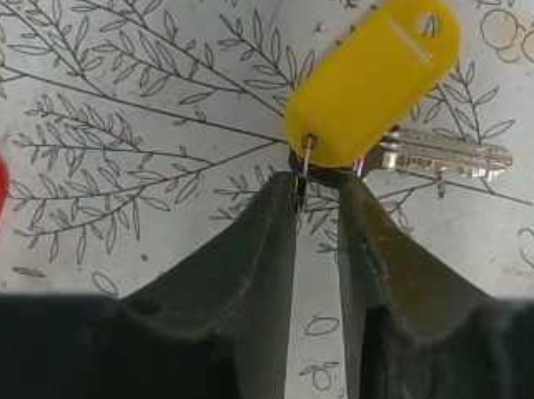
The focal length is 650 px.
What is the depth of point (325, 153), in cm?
15.2
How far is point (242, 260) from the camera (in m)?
0.09
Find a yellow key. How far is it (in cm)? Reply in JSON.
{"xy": [388, 64], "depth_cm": 15.1}
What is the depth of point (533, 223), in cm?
15.8
